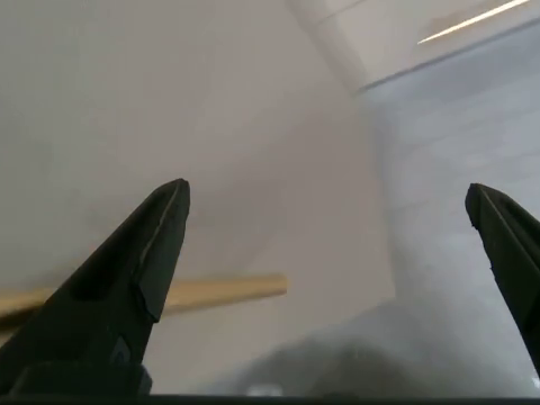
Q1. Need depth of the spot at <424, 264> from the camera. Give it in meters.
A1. 0.674 m

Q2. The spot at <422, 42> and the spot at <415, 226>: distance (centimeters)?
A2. 33.3 cm

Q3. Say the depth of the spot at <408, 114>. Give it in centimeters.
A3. 73.2 cm

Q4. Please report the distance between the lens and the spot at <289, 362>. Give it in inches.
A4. 30.9 in

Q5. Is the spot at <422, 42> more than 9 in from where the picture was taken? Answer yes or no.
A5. yes

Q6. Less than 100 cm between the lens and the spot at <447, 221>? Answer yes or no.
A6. yes

